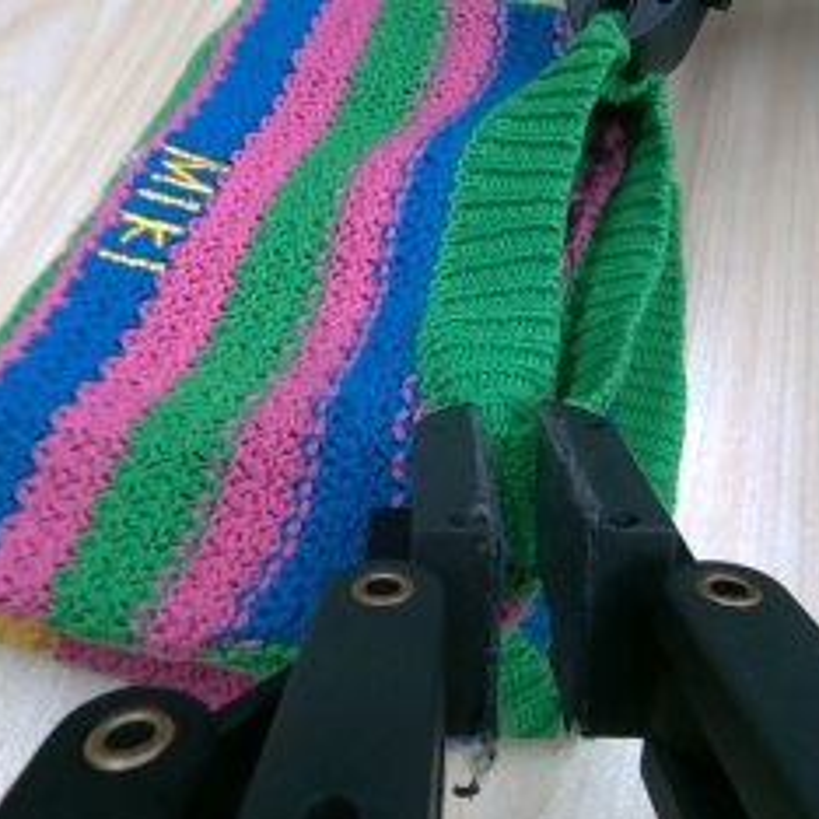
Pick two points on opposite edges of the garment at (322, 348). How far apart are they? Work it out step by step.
Actual span ≈ 12.0 cm
Opposite edges: (13, 317), (685, 385)
Span in pixels = √((685 - 13)² + (385 - 317)²) = 675 px
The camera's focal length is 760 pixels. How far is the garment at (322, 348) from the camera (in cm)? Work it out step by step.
Depth = focal length · actual span / span in pixels = 760 · 12.0 / 675 = 13.5 cm
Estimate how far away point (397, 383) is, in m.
0.119
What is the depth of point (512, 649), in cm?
11.0
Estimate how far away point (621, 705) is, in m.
0.078
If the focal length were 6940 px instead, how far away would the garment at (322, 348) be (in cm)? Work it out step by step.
Depth = focal length · actual span / span in pixels = 6940 · 12.0 / 675 = 123.4 cm
